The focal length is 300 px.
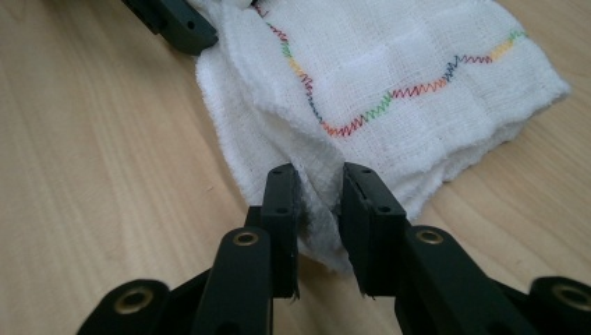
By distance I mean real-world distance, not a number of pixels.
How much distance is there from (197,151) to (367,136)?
0.227 ft

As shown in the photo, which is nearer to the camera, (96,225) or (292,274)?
(292,274)

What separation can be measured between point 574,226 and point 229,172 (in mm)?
138

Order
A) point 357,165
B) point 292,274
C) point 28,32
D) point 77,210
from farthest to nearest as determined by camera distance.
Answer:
point 28,32 > point 77,210 > point 357,165 > point 292,274

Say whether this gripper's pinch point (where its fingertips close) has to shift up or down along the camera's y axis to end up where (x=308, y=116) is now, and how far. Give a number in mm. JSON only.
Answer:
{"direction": "up", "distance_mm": 23}

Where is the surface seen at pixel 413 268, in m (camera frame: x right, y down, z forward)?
(0.024, 0.021, 0.062)

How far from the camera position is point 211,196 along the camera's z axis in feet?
0.383

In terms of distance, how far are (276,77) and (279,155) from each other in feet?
0.089

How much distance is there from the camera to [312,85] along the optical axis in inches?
4.30

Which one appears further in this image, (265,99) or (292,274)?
(265,99)

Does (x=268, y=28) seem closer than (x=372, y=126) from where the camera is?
No

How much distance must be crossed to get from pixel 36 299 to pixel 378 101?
0.130 meters

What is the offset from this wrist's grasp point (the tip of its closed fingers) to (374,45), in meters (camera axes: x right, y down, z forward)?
(0.022, -0.053, 0.004)

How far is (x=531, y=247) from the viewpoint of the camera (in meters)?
0.115

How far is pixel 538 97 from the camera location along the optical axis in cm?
10.9

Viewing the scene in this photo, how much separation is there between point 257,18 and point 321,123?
0.192 ft

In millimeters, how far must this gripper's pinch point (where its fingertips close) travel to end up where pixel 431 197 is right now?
43

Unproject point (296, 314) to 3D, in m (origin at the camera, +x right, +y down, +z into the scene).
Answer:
(0.000, 0.049, 0.100)

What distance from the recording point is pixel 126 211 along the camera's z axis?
0.368ft

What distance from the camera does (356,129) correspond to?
0.101 meters

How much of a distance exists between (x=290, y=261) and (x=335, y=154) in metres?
0.037

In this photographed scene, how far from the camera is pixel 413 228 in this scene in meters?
0.070

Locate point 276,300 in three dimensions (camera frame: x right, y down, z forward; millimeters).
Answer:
(-6, 45, 101)

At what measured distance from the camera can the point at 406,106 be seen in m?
0.106

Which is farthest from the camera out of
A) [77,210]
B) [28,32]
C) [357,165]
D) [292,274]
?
[28,32]

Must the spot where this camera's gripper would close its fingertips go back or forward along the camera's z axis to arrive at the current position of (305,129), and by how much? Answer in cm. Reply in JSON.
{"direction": "back", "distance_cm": 2.1}

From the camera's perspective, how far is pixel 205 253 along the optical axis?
0.107 m
